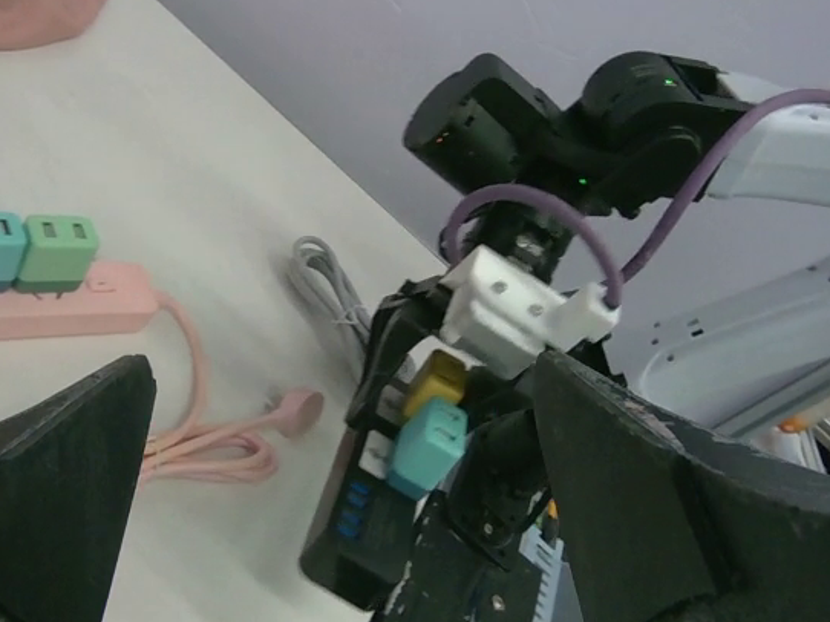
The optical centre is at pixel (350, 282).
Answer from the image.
Question: what's the x/y/z offset of the teal plug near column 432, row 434 from the fingertips in cm? camera axes: x right, y down, z forward
Answer: (4.7, 6.5, 21.4)

